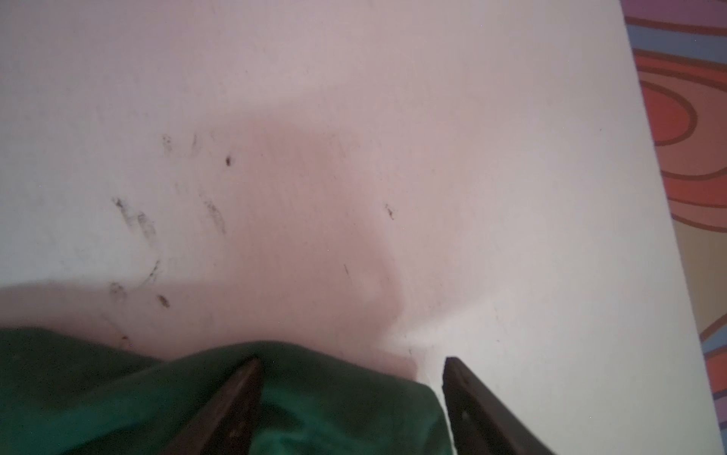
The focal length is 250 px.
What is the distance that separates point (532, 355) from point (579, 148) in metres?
0.12

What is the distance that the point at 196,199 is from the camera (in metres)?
0.10

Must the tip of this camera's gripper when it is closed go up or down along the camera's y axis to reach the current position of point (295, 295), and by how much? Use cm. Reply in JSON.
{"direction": "up", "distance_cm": 2.3}

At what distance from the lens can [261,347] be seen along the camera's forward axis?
0.321ft

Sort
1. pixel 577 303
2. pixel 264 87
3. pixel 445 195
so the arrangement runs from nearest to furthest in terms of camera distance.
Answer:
pixel 264 87 → pixel 445 195 → pixel 577 303

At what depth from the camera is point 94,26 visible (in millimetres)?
91

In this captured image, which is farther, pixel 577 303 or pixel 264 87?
pixel 577 303

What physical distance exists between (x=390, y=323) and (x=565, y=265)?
11.2cm

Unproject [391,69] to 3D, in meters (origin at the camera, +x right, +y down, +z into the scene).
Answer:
(0.020, -0.071, 0.122)

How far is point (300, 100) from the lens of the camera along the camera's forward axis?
0.359 ft

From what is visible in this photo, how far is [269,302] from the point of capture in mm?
105

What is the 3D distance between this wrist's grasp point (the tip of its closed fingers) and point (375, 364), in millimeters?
27

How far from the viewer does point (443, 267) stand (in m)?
0.13

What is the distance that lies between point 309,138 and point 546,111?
0.14 metres

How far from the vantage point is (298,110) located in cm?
10.9

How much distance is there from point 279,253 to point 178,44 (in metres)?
0.09

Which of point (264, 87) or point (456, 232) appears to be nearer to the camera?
point (264, 87)

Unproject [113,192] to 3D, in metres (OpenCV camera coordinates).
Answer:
(-0.084, -0.012, 0.091)

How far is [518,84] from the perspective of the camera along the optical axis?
142 millimetres

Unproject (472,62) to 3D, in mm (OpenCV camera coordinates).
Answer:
(66, -81, 135)

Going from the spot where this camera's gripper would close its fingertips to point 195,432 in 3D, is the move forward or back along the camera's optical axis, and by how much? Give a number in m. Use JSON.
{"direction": "back", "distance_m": 0.033}

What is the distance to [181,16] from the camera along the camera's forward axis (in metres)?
0.10

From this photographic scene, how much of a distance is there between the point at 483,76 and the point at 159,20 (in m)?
0.15

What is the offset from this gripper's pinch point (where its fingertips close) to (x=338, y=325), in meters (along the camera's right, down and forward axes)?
(-0.004, -0.010, 0.018)

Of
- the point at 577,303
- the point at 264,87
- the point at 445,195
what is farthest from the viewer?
the point at 577,303

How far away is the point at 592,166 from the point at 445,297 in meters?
0.13

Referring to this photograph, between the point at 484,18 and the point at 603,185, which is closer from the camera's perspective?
the point at 484,18
